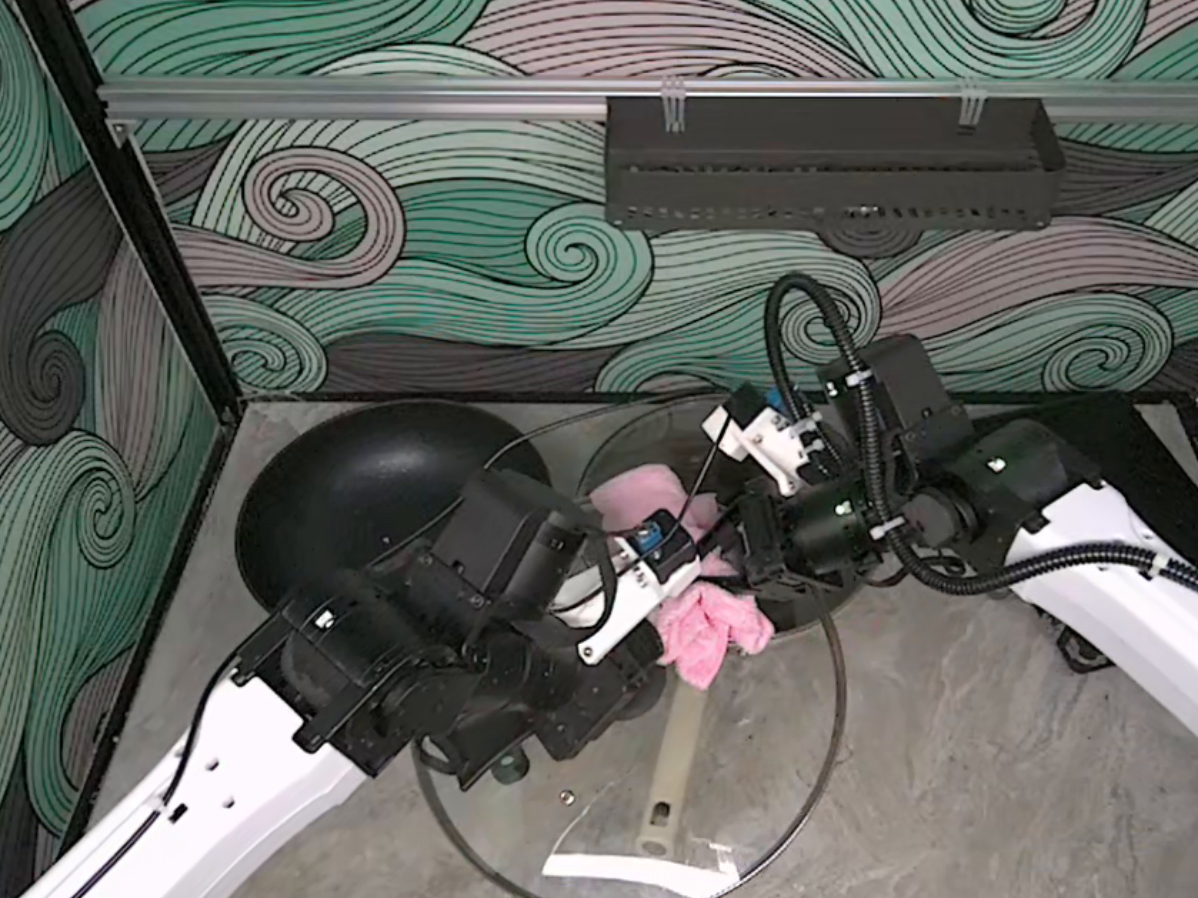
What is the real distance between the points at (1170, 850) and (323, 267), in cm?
102.5
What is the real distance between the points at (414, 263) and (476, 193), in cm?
11.7
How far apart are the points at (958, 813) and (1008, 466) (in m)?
0.47
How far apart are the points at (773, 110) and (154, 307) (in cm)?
68.9
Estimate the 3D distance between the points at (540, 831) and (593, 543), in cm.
37.0
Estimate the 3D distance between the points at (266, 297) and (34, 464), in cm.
33.8
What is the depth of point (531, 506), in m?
0.50
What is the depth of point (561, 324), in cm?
118.8
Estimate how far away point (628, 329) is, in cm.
119.8
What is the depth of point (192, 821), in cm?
41.9
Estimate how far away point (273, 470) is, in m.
1.07
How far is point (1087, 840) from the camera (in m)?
0.89
